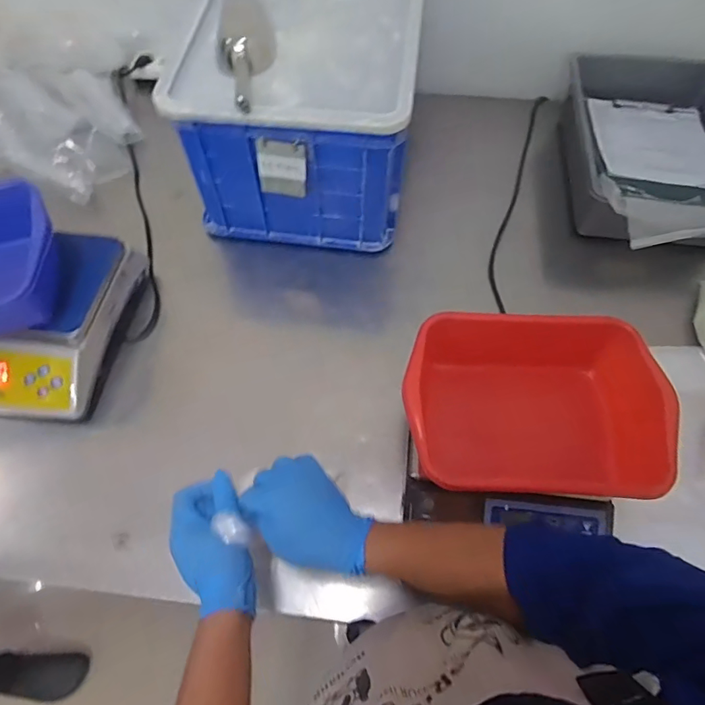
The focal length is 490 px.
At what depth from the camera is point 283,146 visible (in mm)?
703

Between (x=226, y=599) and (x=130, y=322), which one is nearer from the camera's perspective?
(x=226, y=599)

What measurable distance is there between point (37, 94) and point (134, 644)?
1.354 meters

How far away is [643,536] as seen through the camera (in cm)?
64.5

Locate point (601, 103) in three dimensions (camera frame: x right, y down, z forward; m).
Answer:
(0.512, -0.512, 1.004)

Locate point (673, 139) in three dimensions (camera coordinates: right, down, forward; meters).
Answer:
(0.558, -0.370, 0.847)

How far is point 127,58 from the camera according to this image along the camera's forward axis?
111.1 cm

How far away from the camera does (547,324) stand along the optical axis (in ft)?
2.022

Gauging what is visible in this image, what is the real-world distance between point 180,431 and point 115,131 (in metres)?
0.669

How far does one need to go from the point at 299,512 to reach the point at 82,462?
41.3 cm

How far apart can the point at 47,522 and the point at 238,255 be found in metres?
0.524

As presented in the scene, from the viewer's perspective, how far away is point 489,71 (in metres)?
1.137

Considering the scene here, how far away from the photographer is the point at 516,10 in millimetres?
1039

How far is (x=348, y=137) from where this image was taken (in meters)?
0.679

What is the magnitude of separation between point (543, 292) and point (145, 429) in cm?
75.5

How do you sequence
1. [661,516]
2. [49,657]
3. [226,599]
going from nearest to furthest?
[226,599] < [661,516] < [49,657]

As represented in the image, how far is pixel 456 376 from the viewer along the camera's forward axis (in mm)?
647

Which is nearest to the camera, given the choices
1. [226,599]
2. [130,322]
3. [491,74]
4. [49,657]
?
[226,599]

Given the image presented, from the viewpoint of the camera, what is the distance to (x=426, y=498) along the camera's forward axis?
1.996 ft

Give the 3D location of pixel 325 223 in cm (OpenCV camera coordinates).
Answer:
(-4.7, -22.2, 83.8)

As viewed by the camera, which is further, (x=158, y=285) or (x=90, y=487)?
(x=158, y=285)

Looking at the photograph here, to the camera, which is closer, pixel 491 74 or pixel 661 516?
pixel 661 516

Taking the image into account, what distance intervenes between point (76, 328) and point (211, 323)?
22.2cm
